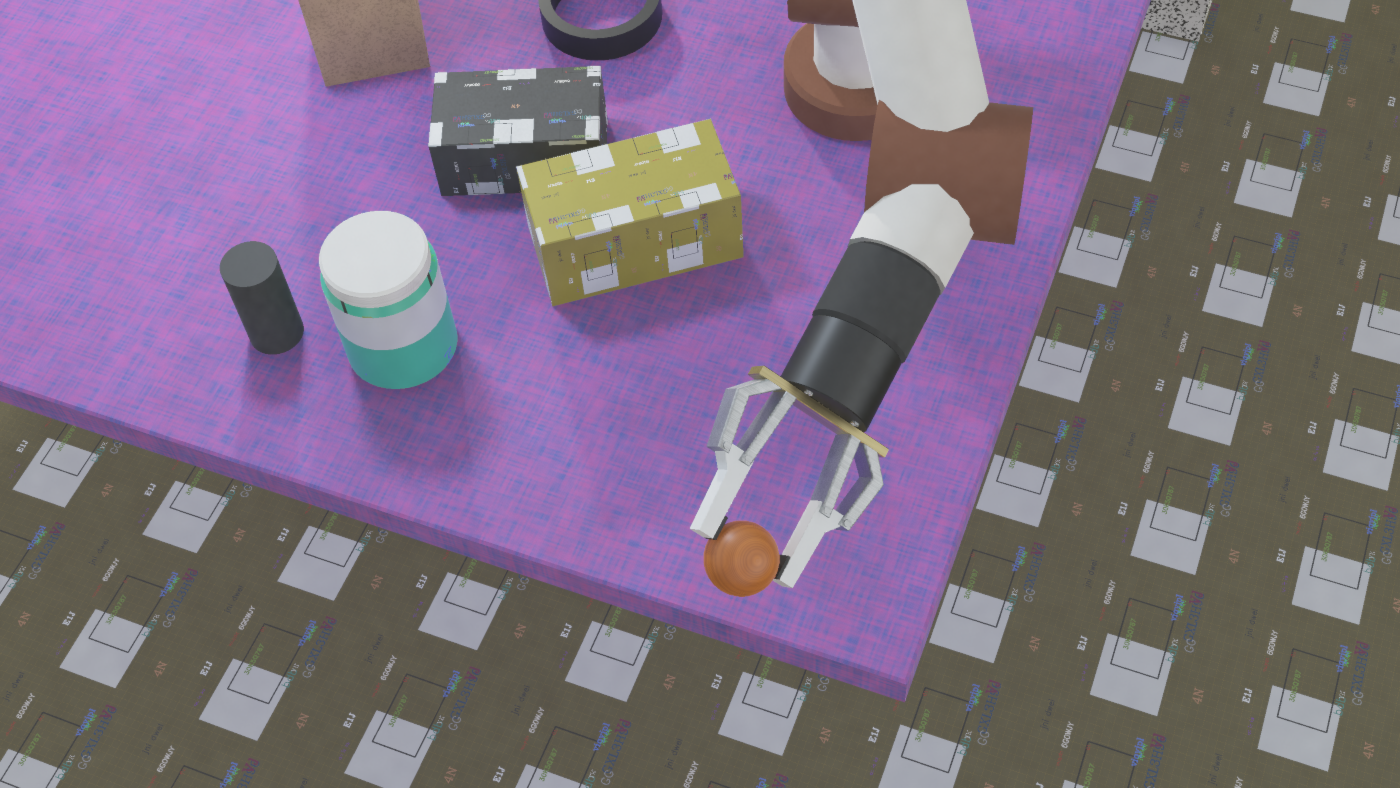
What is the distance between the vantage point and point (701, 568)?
1147 millimetres

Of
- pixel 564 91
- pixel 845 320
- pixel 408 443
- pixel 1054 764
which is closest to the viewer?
pixel 845 320

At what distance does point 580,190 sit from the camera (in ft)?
4.041

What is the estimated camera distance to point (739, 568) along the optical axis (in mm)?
997

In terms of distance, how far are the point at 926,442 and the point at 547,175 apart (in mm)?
315

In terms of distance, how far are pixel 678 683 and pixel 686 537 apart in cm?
84.5

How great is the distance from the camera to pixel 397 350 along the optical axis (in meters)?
1.190

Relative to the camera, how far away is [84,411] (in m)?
1.237

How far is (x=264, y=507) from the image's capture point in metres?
2.122

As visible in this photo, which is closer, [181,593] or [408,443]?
[408,443]

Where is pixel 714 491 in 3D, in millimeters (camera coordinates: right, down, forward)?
(8, 54, 1009)

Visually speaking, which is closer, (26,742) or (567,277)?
(567,277)

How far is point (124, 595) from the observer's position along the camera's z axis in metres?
2.066

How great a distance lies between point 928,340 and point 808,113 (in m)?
0.207

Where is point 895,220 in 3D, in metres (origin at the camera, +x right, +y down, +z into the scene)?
(0.112, -0.099, 1.037)

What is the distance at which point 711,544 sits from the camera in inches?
39.68

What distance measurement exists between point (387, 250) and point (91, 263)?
0.913 feet
